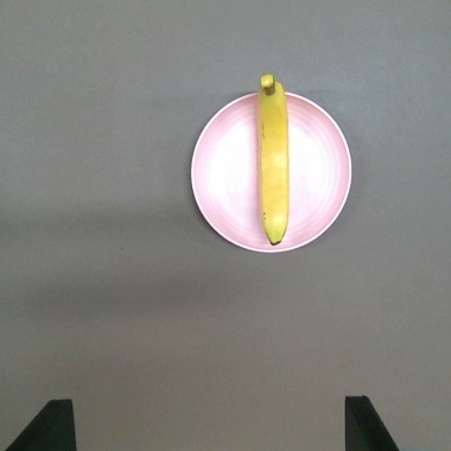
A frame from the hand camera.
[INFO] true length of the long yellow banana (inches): 7.5
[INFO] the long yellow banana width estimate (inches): 1.4
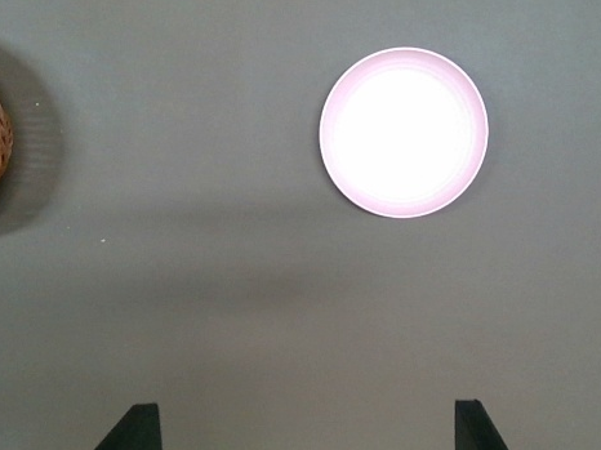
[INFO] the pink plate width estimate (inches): 7.7
